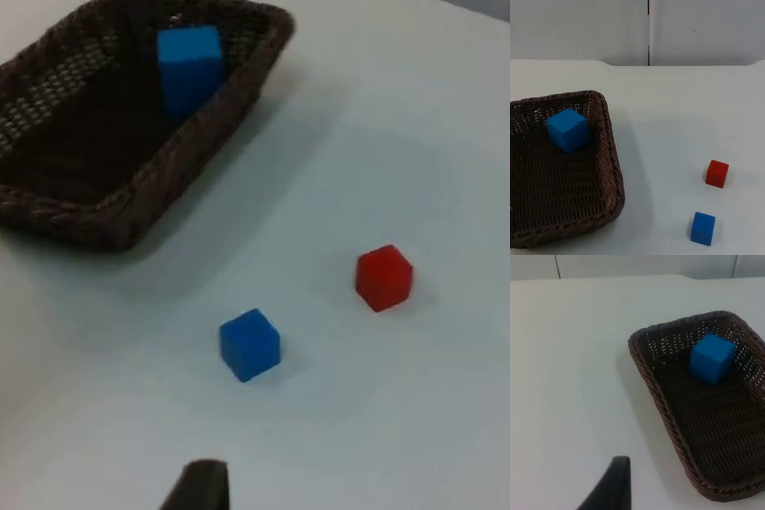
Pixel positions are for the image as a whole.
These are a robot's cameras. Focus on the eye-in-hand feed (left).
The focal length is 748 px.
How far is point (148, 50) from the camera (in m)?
0.704
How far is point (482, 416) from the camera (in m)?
0.448
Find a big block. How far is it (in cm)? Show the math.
Pixel: (190, 67)
Edge pixels: (161, 76), (224, 66)
Span in pixels = sqrt((224 - 161)**2 + (76 - 66)**2) = 64 px
Real span ~ 5.1 cm
Distance from the camera = focal length * real span / span in pixels = 748 * 5.1 / 64 = 59.6 cm
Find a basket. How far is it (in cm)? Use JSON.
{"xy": [17, 195], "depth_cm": 49.8}
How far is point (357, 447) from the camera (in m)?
0.437
